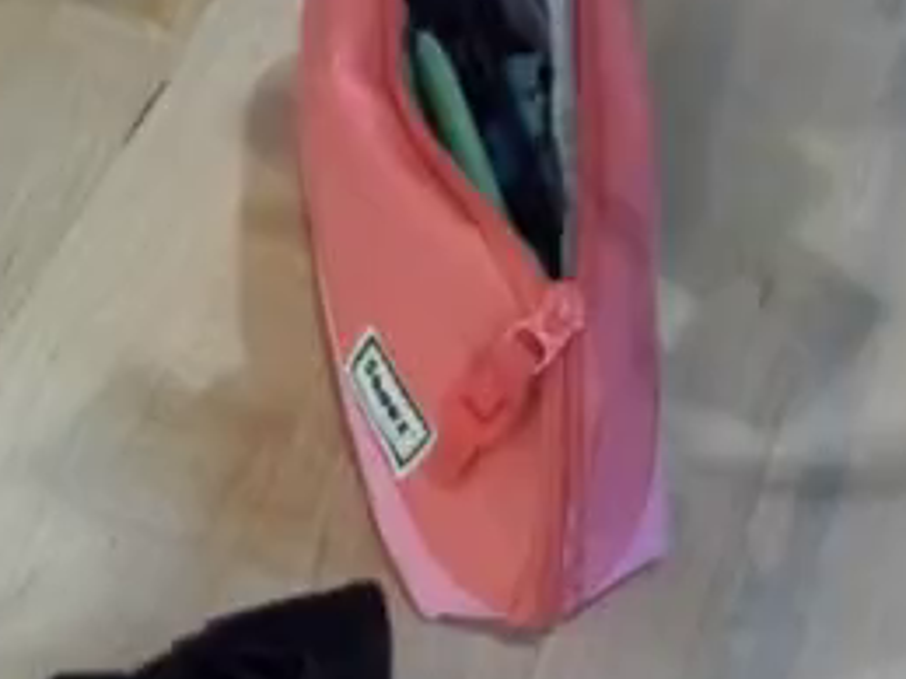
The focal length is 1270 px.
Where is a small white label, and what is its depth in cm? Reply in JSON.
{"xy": [376, 386], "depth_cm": 34.1}
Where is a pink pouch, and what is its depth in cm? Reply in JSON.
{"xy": [491, 355], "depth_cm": 29.4}
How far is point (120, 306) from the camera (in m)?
0.39
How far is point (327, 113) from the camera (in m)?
0.34
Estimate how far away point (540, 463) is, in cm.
29.7
